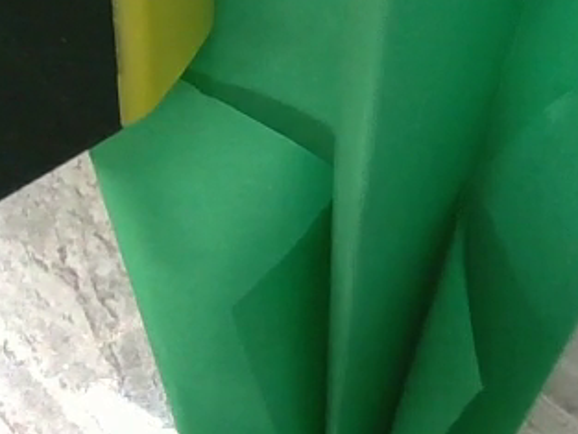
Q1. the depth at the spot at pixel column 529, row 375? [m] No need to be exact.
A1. 0.11 m

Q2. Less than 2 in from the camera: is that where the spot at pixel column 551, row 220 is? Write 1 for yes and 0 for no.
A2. 0

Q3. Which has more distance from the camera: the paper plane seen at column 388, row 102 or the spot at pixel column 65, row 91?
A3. the paper plane seen at column 388, row 102

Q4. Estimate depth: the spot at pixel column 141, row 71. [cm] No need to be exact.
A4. 8 cm

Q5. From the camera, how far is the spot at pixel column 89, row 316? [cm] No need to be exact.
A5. 13 cm

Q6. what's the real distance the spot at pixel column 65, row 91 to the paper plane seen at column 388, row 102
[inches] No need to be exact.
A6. 2 in

